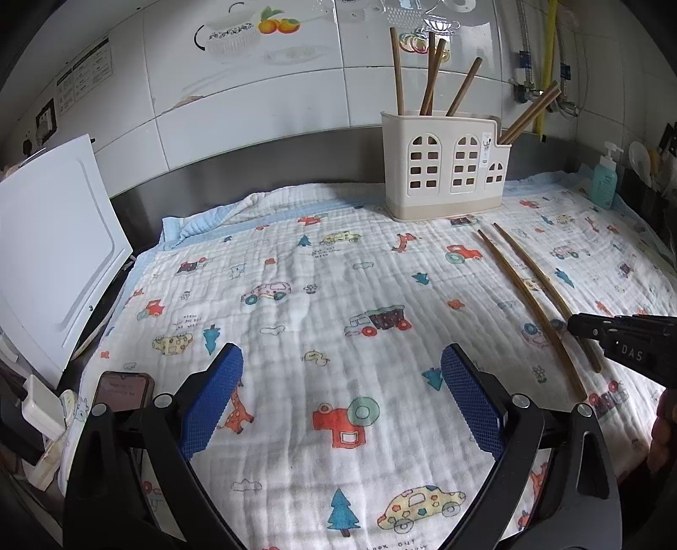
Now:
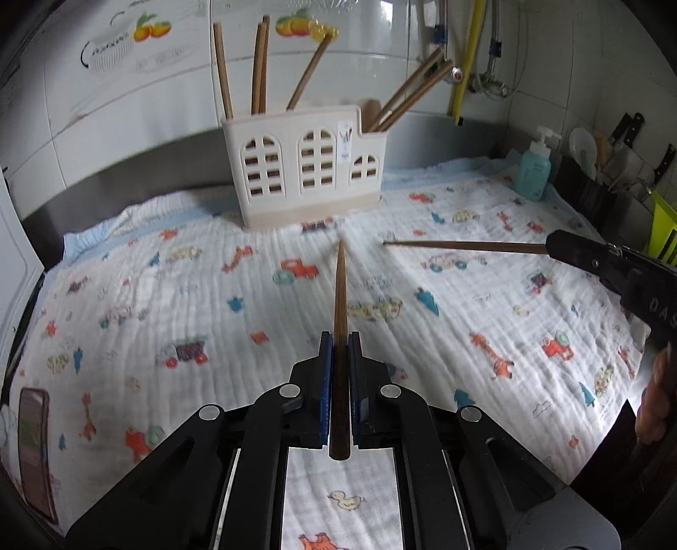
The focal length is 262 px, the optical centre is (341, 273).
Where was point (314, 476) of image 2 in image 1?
hidden
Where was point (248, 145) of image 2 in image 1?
[415, 141]
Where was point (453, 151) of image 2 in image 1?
[539, 166]
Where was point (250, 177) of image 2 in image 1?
[412, 170]
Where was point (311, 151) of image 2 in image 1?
[462, 154]
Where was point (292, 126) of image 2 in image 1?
[451, 130]
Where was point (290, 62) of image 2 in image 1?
[415, 76]
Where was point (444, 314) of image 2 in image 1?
[577, 287]
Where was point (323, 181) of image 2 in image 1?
[467, 182]
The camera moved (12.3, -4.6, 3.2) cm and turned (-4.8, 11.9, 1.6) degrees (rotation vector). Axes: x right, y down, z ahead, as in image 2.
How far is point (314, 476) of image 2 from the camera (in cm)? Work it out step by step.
Same point in image 1: hidden, so can't triangulate
Depth ≈ 12.7 cm
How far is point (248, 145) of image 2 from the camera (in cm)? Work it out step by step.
Same point in image 1: (415, 141)
Lens distortion: too large to triangulate
Depth ≈ 23.8 cm
